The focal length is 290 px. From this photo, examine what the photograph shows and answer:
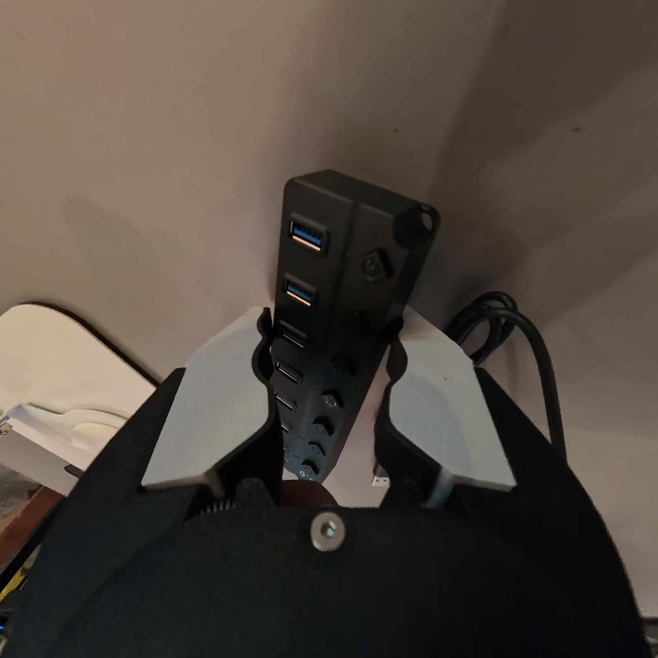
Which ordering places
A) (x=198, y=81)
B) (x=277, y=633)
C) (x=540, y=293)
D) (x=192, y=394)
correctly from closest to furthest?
(x=277, y=633), (x=192, y=394), (x=198, y=81), (x=540, y=293)

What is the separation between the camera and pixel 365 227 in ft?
0.26

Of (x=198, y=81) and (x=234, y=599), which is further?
(x=198, y=81)

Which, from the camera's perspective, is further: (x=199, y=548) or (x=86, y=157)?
(x=86, y=157)

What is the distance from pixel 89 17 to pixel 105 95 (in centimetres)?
2.0

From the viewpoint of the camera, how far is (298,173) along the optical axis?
114 millimetres

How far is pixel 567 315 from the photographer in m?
0.14

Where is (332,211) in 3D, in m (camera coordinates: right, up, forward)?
(0.001, 0.034, 0.083)

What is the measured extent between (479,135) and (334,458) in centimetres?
15.4

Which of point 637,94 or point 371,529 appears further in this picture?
point 637,94

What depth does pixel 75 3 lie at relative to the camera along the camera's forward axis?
0.09 metres

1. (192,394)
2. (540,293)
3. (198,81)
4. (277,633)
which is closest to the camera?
(277,633)

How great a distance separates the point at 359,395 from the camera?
0.12m

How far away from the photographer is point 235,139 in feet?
0.36

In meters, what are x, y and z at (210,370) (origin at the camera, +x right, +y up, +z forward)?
(-0.036, -0.013, 0.089)

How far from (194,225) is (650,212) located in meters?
0.18

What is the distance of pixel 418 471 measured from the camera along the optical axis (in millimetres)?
65

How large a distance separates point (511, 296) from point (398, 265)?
0.272 feet

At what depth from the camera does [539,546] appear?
5.0 centimetres

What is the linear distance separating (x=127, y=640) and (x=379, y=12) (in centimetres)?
15.0

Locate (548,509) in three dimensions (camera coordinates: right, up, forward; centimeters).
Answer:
(4.2, -3.5, 5.5)

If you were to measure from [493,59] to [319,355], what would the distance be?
111 mm

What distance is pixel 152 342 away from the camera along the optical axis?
0.17 meters
